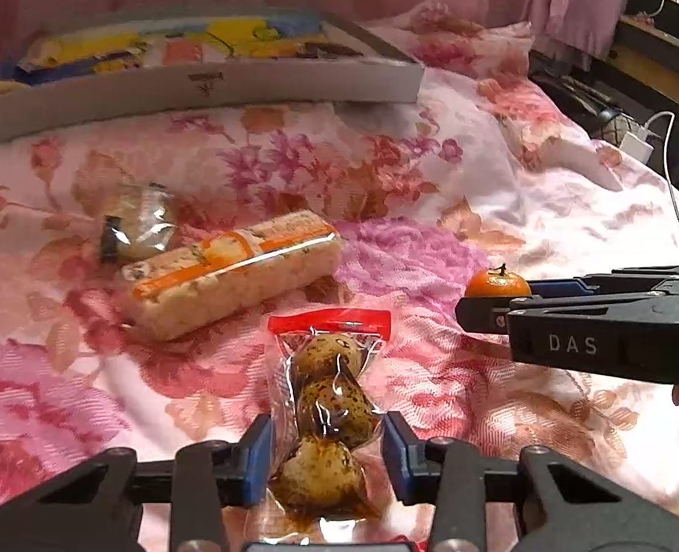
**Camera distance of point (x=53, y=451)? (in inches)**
About 5.9 inches from the camera.

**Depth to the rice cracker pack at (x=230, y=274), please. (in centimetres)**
That's 21.6 centimetres.

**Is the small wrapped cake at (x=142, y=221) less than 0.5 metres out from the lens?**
yep

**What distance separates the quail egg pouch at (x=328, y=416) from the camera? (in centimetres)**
About 14.4 centimetres.

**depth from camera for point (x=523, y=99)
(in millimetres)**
I'd estimate 497 millimetres.

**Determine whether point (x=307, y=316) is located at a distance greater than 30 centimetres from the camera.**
nope

